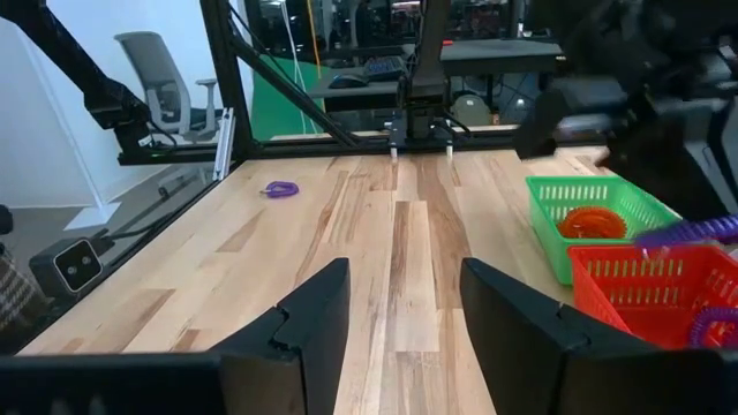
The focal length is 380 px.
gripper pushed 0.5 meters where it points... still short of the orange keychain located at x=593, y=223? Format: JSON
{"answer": false}
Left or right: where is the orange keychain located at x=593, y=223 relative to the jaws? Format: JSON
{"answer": "right"}
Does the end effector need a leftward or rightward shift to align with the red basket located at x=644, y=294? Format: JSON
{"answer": "right"}
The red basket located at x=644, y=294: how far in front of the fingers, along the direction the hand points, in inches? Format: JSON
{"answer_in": 6.8}
